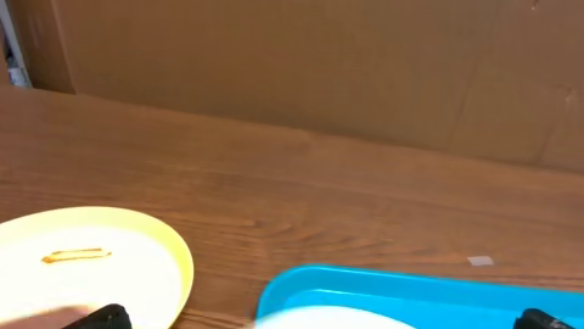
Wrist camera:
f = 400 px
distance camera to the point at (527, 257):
38.4 centimeters
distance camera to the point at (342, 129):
61.7 centimeters
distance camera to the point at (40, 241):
35.1 centimeters
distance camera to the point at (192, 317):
29.1 centimeters
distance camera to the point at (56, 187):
42.5 centimeters
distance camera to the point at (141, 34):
61.0 centimeters
